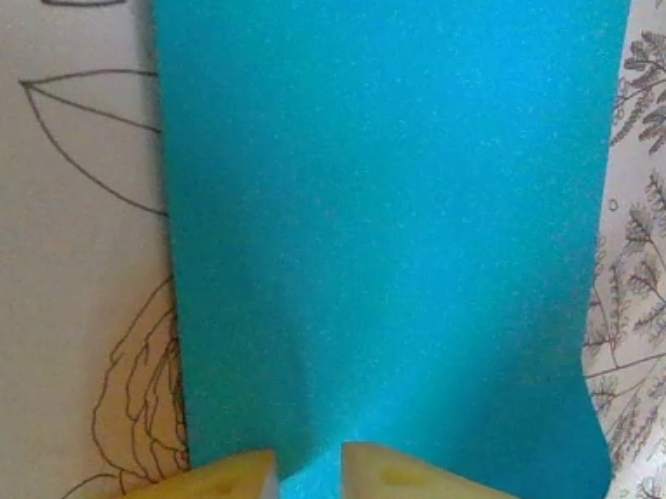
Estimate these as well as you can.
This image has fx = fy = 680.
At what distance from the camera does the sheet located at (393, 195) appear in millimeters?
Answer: 94 mm
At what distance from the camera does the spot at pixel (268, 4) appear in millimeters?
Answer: 72 mm
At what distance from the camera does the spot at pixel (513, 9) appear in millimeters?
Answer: 100 mm
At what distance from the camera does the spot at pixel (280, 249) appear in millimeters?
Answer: 83 mm
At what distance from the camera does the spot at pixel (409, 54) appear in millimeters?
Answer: 88 mm
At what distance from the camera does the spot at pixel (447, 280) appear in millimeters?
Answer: 108 mm
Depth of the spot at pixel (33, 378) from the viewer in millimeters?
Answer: 67 mm
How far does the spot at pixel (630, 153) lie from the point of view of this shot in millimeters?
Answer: 143 mm
